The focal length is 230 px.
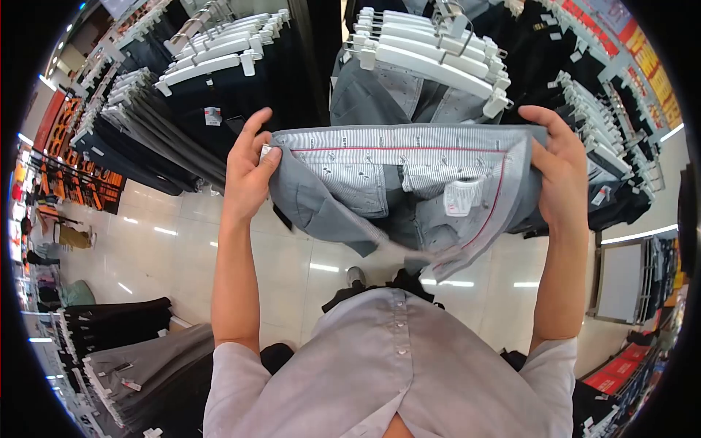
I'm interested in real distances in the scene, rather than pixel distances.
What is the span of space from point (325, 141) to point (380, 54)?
0.184m

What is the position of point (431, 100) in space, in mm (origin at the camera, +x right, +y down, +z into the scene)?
(166, -249, 398)

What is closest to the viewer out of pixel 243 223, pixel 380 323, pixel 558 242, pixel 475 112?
pixel 558 242

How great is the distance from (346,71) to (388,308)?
461 mm

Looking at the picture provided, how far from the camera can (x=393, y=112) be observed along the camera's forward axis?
44.6 cm

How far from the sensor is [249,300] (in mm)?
293

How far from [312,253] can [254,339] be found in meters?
1.126

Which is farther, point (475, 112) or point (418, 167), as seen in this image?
point (475, 112)

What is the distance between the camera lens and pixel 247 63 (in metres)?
0.338

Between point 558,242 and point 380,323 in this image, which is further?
point 380,323

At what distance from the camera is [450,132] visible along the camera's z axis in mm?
190

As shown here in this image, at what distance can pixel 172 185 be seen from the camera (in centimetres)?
124.1

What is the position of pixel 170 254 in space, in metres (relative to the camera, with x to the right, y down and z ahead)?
(-1.679, 0.319, 1.562)

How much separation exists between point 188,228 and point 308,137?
1.747 m

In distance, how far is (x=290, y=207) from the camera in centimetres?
33.3

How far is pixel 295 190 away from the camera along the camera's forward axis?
0.290 meters

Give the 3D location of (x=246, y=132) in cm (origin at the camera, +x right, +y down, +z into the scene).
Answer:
(-12.1, -10.1, 22.5)

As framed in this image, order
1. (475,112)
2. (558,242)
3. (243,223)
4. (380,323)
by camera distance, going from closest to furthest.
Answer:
(558,242) < (243,223) < (380,323) < (475,112)

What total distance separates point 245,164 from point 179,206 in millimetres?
1836

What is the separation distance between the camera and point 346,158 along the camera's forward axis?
9.61 inches

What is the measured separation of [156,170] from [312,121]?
3.586ft

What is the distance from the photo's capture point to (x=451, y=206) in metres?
0.233
